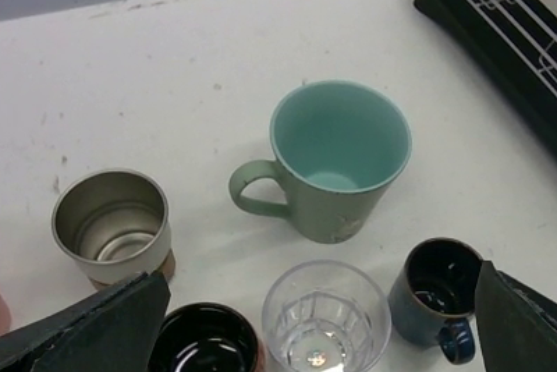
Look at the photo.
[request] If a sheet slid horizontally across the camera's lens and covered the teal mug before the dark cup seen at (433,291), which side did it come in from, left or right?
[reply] Left.
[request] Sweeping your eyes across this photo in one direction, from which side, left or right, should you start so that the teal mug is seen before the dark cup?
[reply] Left.
